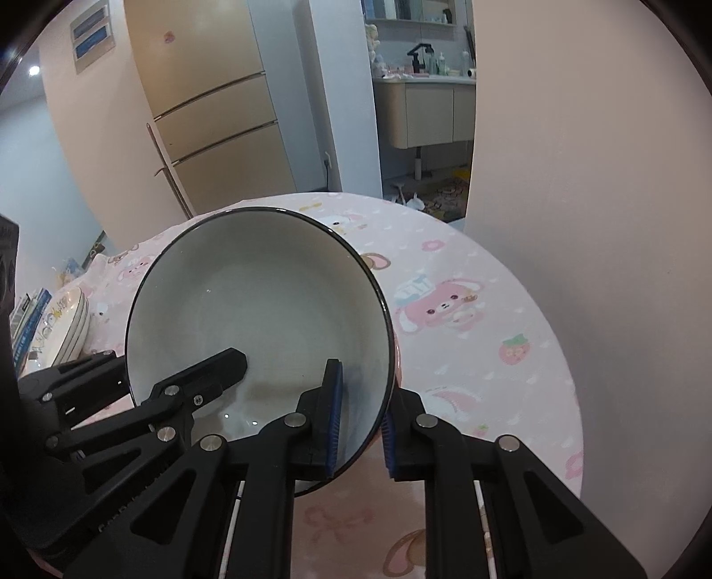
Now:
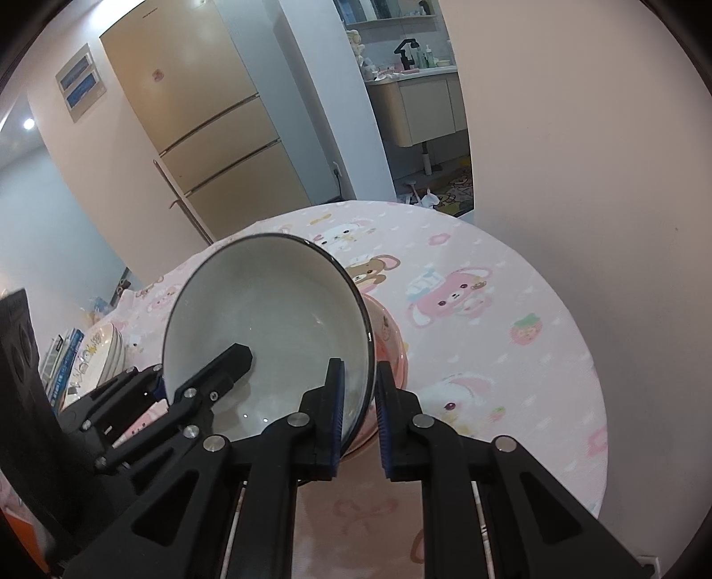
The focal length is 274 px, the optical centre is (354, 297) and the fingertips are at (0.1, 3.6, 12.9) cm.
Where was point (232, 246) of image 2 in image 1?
[221, 218]
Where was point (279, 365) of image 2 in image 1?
[265, 360]
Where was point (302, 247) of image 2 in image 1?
[307, 226]
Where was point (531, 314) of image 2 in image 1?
[520, 334]
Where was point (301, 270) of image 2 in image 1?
[299, 253]
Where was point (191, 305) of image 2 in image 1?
[165, 279]
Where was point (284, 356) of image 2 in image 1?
[270, 354]
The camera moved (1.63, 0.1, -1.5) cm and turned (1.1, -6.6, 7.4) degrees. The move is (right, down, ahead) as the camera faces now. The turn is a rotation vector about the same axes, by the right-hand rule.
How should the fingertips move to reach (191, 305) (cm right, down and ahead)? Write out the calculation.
Same point in image 1: (165, 279)
Lens distortion: too large to triangulate
Depth by eye: about 13.6 cm
Right of the camera: about -9.3 cm
Down from the camera: about 0.5 cm
Offset = (right, down, depth) - fingertips = (-9.3, 0.5, 13.6) - (0.1, 3.6, 12.9) = (-9.4, -3.1, 0.7) cm
If I closed now, would that point be between the fingertips? no
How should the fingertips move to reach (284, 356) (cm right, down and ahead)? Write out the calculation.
Same point in image 1: (270, 354)
Lens distortion: small
Without the rotation = (270, 354) rotated by (-1.1, 6.6, -7.4) degrees = (311, 366)
Parallax in x = 311 - 284 = 27 px
Pixels from centre = 311 - 354 = -43 px
Depth = (focal length * move right - pixels from centre * move ahead) / parallax = (274 * 1.63 - (-43) * (-1.5)) / 27 = (446.62 - 64.5) / 27 = 382.12 / 27 = 14.2 cm
Right of the camera: about -3.8 cm
Down from the camera: about 3.2 cm
Offset = (right, down, depth) - fingertips = (-3.8, 3.2, 14.2) - (0.1, 3.6, 12.9) = (-3.9, -0.4, 1.3) cm
If I closed now, would that point be between the fingertips? maybe
